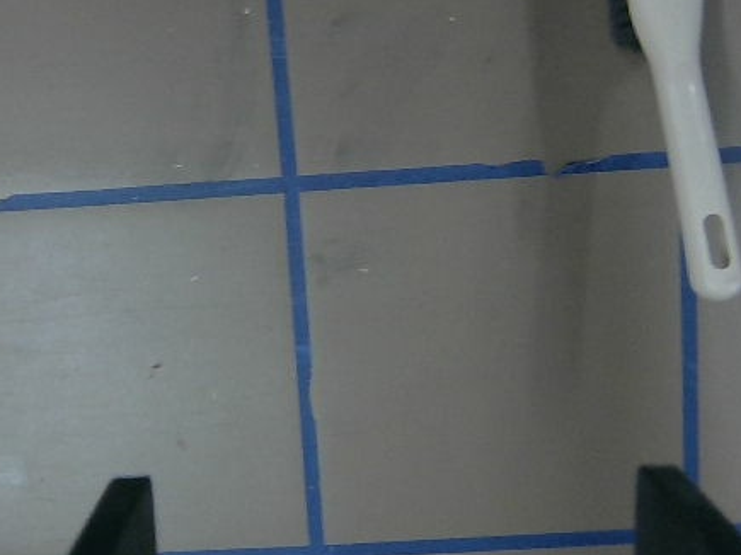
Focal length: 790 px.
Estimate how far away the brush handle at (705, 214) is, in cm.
40.3
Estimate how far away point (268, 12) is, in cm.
46.9
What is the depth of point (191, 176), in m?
0.48
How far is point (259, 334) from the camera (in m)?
0.49
